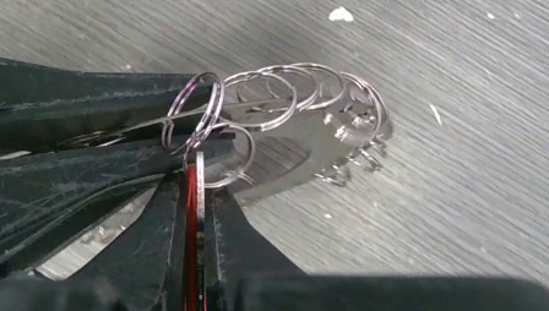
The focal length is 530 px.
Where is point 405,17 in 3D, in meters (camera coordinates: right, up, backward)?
(0.060, 0.064, -0.252)

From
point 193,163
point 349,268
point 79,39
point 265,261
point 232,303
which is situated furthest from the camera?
point 349,268

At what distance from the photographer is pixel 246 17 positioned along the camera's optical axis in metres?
0.25

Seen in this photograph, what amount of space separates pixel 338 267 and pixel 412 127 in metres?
0.08

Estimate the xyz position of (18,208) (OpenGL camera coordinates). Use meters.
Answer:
(-0.052, -0.011, -0.104)

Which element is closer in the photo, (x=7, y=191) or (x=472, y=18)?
(x=7, y=191)

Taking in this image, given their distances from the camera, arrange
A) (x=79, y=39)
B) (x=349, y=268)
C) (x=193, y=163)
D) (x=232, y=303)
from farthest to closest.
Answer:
(x=349, y=268) > (x=79, y=39) > (x=193, y=163) > (x=232, y=303)

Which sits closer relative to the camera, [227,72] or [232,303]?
[232,303]

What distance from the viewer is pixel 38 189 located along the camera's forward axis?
107 millimetres

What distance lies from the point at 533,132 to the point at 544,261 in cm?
6.3

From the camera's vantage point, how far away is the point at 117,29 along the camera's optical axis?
0.25 meters

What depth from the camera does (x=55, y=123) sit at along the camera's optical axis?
116 mm

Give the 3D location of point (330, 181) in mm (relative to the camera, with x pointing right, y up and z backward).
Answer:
(26, -13, -264)

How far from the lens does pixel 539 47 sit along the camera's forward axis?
0.26 metres

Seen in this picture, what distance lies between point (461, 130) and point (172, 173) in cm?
17.0

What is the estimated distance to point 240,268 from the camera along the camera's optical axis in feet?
0.28

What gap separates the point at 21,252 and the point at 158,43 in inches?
6.01

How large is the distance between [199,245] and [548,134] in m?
0.21

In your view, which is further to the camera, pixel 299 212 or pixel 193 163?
pixel 299 212

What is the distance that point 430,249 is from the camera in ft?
0.89

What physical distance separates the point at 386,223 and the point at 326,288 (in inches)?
9.46

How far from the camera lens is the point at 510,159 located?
26.6 centimetres

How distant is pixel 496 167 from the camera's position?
26.6cm
